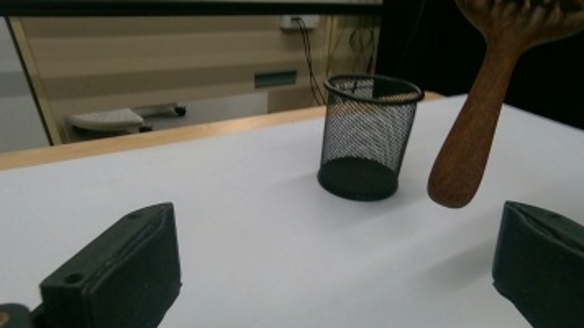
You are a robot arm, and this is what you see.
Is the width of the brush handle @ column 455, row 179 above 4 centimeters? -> no
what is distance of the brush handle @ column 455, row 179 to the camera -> The depth is 21.6 centimeters.
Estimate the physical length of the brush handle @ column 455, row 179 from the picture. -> It measures roughly 9.8 centimeters.
